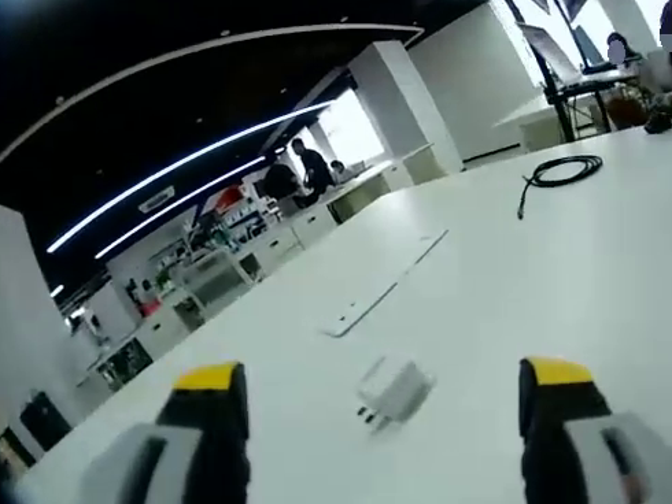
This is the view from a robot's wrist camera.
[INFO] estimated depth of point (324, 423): 9.7 inches
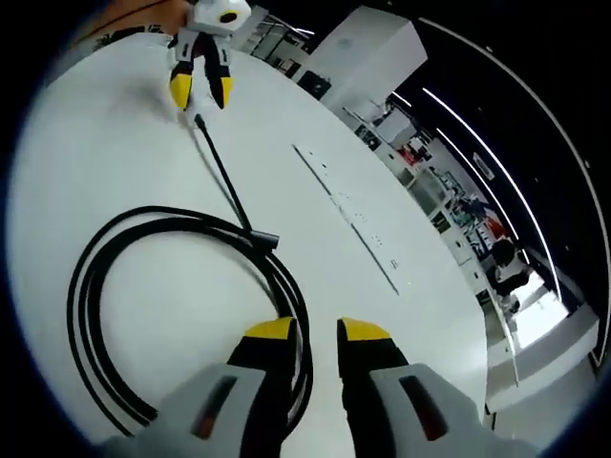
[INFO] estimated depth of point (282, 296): 5.6 inches
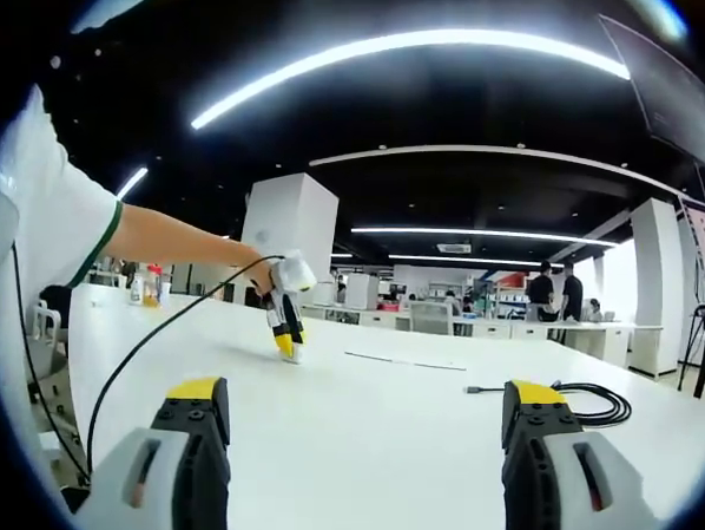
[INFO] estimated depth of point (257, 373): 14.3 inches
